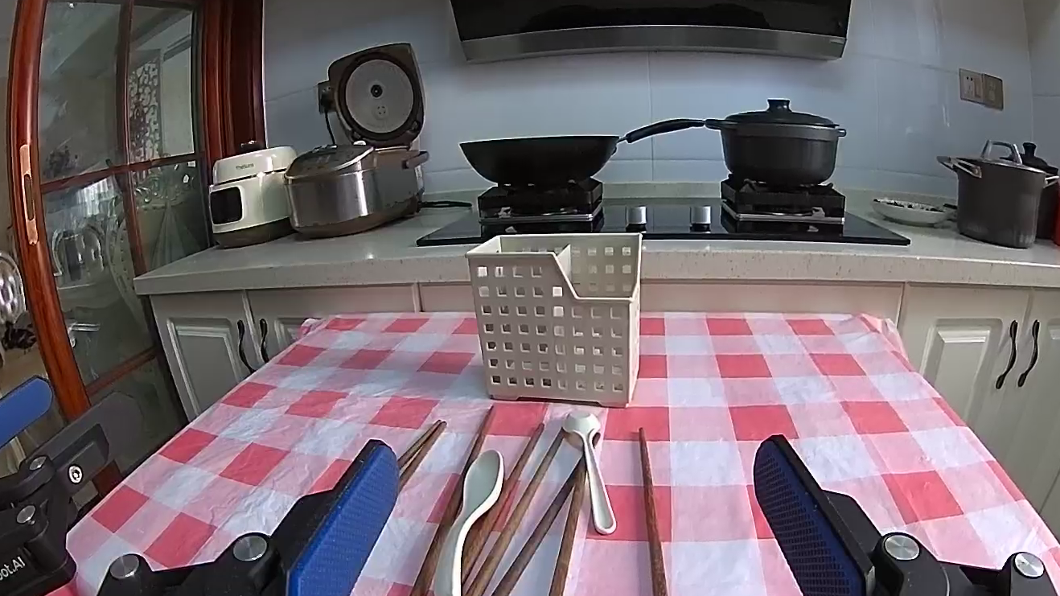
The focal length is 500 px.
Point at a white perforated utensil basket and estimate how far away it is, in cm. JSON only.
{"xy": [557, 301], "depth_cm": 42.7}
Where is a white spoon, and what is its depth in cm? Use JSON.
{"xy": [482, 482], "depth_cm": 34.0}
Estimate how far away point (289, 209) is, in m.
0.938
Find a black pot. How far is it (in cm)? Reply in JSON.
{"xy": [986, 210], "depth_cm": 67.1}
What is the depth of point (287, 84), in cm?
120.5
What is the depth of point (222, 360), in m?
0.851
